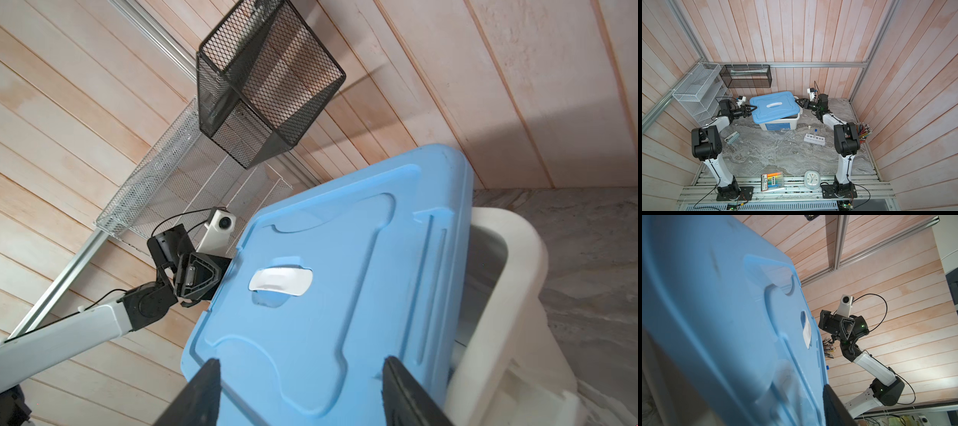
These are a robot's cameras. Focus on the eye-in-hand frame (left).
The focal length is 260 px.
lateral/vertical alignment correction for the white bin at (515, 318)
9.7cm to the right and 0.2cm up.
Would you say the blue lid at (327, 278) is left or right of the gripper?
Right.
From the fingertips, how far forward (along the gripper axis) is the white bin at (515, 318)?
2.1cm.
